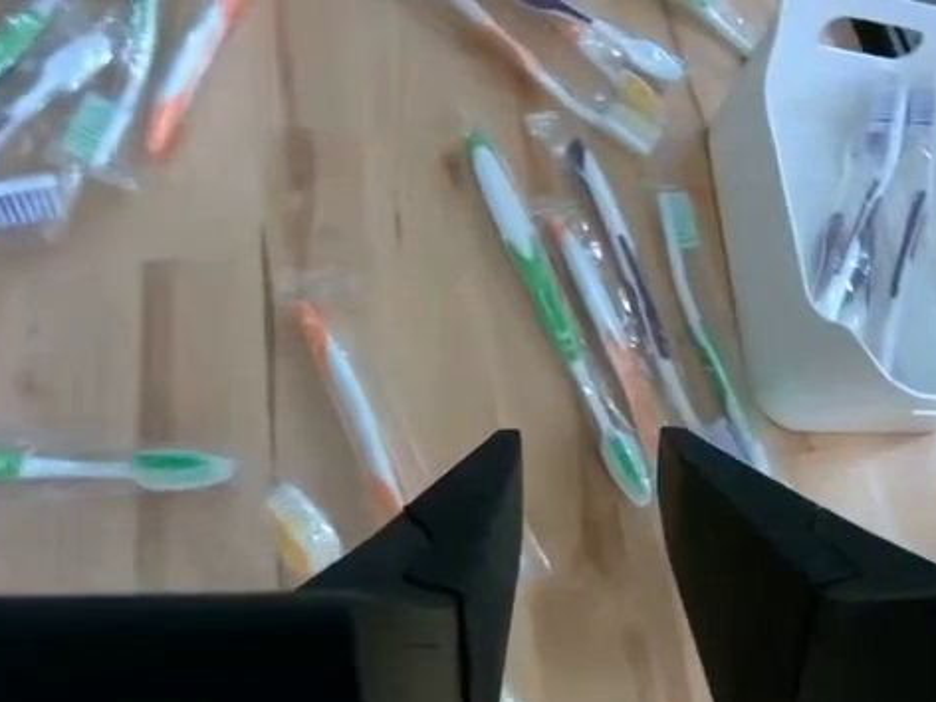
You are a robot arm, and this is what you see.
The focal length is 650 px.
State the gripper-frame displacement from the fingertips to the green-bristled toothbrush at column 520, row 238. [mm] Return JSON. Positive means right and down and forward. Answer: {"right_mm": -19, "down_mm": -3, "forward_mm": 187}
